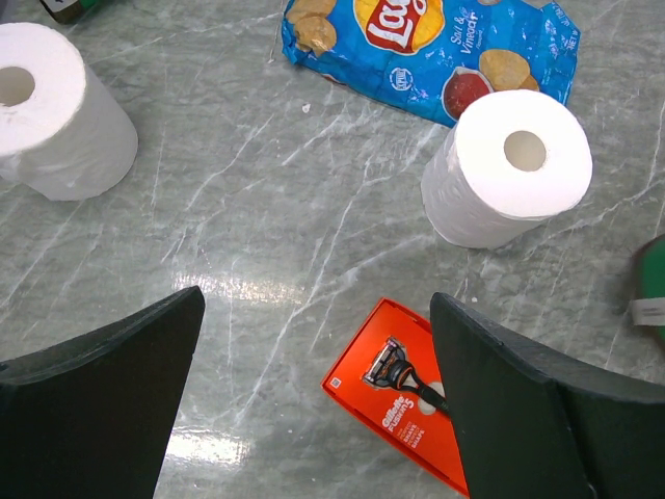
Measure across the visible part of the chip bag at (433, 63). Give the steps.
Physical span ≈ 29.4 cm
Endpoints: (293, 63), (576, 63)
Apparent span = 576 - 293 = 283 px
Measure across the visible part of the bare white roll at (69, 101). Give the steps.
Physical span ≈ 13.4 cm
Endpoints: (69, 42), (69, 200)
Apparent span = 200 - 42 = 158 px
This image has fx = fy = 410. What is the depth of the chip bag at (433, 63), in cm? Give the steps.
Distance = focal length * physical span / apparent span = 410 * 29.4 / 283 = 42.6 cm
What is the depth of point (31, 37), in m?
0.311
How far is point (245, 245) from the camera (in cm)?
38.8
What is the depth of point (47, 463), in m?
0.070
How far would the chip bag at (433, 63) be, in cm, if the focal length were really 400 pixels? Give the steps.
Distance = focal length * physical span / apparent span = 400 * 29.4 / 283 = 41.6 cm
